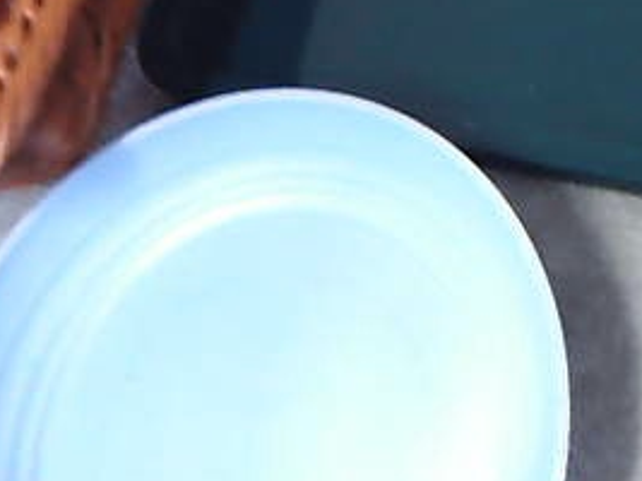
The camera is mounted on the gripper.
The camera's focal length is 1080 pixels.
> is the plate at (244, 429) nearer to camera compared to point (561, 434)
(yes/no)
no
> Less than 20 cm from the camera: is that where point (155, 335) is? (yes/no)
no
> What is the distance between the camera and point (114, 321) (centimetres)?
About 35.4 cm from the camera.
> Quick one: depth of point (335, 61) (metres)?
Looks like 0.345 m.
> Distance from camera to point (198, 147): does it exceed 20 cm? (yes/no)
yes
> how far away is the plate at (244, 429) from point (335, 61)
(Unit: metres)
I'd say 0.117 m.
